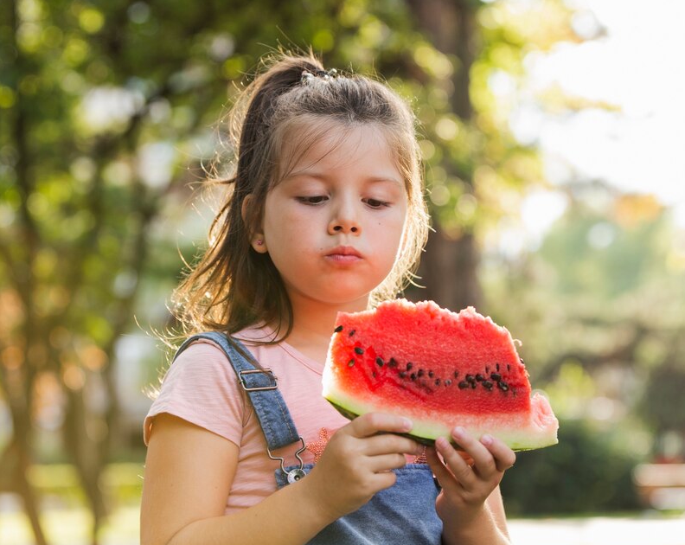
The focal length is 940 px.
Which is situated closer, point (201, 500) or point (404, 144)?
point (201, 500)

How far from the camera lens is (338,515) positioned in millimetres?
2057

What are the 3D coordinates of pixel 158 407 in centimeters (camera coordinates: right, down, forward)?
(-44, 32, 227)

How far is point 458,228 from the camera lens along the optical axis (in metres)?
9.94

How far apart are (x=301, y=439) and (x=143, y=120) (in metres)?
9.91

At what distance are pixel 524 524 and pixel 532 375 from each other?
15.4m

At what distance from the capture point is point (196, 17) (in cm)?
963

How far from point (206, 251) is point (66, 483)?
91.8ft

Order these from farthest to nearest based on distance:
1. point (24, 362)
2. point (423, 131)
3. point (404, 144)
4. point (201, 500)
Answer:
point (24, 362), point (423, 131), point (404, 144), point (201, 500)

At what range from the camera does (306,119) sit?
2.58 metres

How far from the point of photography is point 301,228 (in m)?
2.40

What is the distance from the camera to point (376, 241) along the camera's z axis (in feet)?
7.98

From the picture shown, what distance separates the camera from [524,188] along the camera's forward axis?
13.4 meters

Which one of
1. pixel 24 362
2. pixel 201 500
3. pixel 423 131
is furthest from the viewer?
pixel 24 362

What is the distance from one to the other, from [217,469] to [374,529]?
427 millimetres

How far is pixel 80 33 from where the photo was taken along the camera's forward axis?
10.1 metres

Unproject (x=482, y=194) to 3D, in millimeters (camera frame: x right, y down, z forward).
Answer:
(1917, -1074, 12943)

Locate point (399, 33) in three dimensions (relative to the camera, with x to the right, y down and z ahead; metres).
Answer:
(0.55, -2.32, 9.13)

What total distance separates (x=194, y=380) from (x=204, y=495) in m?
0.28

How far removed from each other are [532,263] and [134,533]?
71.8 ft

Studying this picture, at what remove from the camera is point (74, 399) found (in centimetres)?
1716

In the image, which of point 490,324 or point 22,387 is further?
point 22,387

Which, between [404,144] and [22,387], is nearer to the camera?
[404,144]
